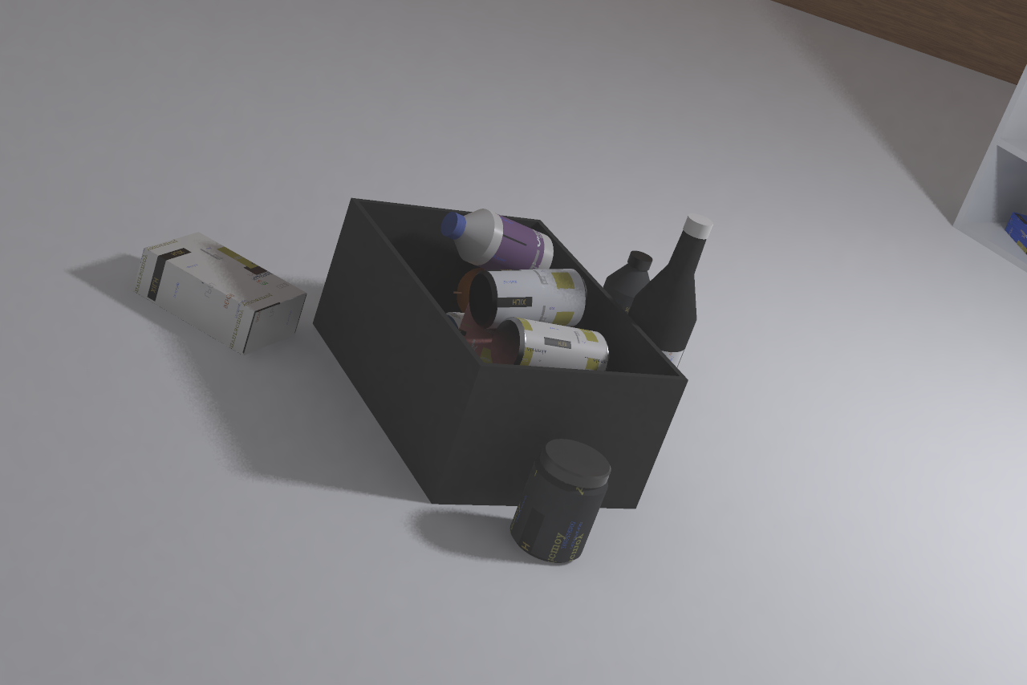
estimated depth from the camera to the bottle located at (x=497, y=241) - 2.16 meters
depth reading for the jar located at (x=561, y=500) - 1.88 meters
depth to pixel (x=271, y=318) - 2.12 meters
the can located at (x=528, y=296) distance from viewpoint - 2.07 meters
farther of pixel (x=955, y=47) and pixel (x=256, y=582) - Pixel (x=955, y=47)
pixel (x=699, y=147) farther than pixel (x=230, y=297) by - 1.28 meters
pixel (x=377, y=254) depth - 2.09 meters
